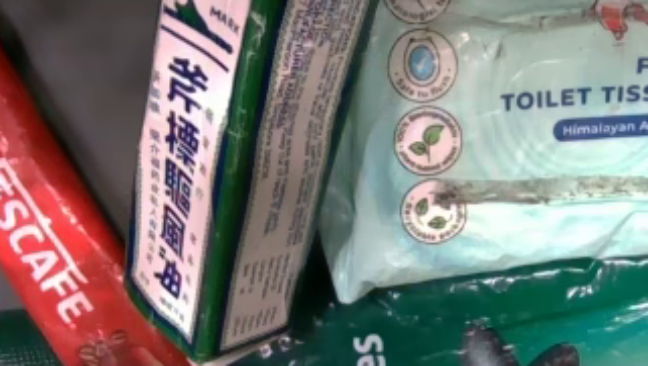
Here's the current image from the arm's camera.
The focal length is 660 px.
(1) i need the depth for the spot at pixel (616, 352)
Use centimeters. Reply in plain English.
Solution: The distance between the lens and the spot at pixel (616, 352) is 15.8 cm.
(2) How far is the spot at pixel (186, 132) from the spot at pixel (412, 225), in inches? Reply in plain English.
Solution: The actual distance between the spot at pixel (186, 132) and the spot at pixel (412, 225) is close to 2.0 in.
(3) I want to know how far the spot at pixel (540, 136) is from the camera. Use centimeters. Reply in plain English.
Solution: The spot at pixel (540, 136) has a depth from the camera of 13.7 cm.
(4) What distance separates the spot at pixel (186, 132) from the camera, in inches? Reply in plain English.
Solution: The spot at pixel (186, 132) is at a depth of 4.9 in.
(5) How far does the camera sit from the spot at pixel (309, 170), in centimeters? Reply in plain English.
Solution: The depth of the spot at pixel (309, 170) is 13.1 cm.
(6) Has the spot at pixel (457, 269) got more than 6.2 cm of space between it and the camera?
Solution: yes
